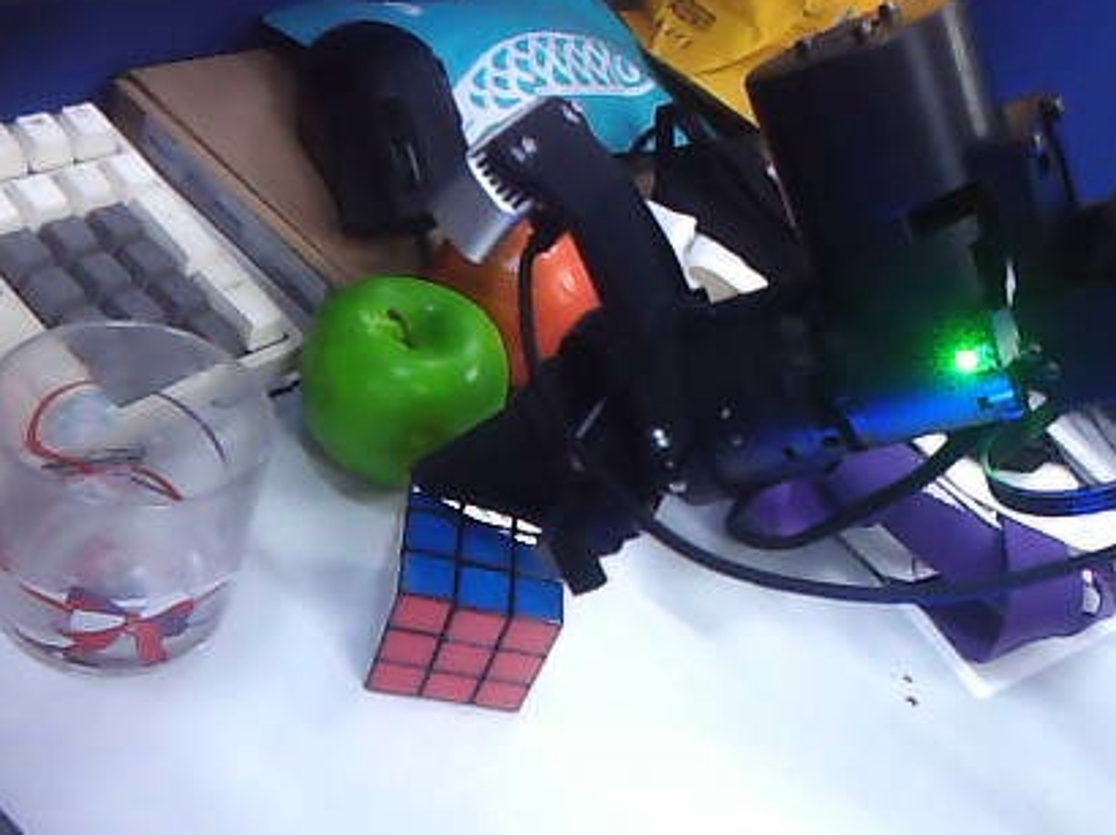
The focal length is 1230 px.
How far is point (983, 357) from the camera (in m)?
0.322
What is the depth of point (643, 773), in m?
0.460
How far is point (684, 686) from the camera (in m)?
0.494
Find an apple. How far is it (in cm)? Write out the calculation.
Location: (406, 371)
Opposite edges: (312, 432), (475, 305)
Size in the image = sqrt((475 - 312)^2 + (432 - 305)^2) = 207 px
True size ≈ 8.0 cm
Depth = focal length * true size / size in the image = 1230 * 8.0 / 207 = 47.5 cm
